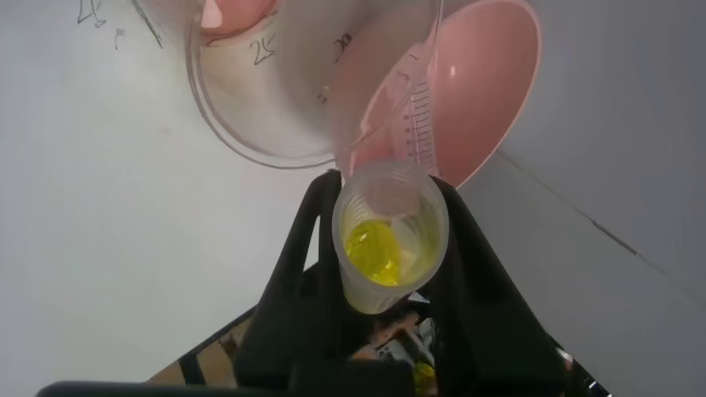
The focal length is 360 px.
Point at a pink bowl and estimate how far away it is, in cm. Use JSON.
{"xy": [489, 44], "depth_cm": 23.6}
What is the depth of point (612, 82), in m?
0.259
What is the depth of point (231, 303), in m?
0.344
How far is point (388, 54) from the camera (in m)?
0.170
